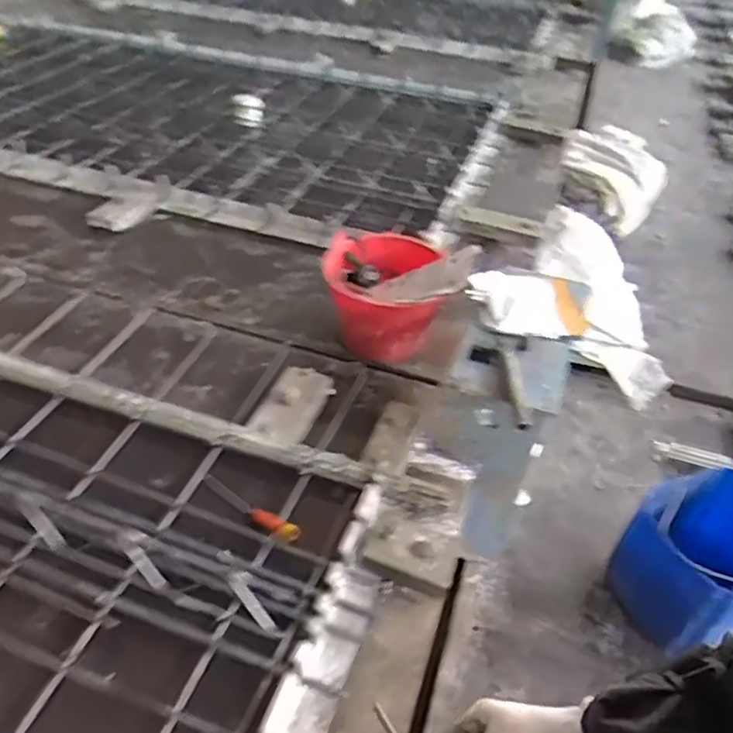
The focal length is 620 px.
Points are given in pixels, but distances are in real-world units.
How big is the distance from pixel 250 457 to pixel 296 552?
28.3 centimetres

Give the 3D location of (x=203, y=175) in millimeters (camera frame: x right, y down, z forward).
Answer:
(-633, -741, 2395)

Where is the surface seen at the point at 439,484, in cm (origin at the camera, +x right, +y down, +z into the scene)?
(14.9, 24.1, 125.8)

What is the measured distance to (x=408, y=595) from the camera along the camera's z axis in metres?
1.054

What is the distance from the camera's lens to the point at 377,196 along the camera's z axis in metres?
2.223

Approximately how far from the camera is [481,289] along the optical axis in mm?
1418

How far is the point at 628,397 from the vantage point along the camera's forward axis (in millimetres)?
2277

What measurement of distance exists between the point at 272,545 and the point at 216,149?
5.877ft

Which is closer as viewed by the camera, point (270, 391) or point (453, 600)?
point (270, 391)

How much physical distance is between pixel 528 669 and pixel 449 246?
1.360 meters

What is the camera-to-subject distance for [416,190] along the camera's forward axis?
90.80 inches

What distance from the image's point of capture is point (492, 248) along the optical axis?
7.250ft

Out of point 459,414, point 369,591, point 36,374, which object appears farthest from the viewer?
point 36,374

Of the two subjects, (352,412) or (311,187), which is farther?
(311,187)

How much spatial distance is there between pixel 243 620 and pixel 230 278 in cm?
116.9

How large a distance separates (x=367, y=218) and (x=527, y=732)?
2.014m

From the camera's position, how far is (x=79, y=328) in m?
1.576

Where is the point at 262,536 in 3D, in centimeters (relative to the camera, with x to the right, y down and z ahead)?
(-18.9, 30.9, 112.0)

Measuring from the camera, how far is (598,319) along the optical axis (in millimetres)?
2399

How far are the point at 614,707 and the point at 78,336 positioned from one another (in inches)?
58.32

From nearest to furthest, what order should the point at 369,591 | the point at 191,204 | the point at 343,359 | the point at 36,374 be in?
the point at 369,591 < the point at 36,374 < the point at 343,359 < the point at 191,204

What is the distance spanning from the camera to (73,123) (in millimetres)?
2447

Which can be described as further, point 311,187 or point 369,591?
point 311,187
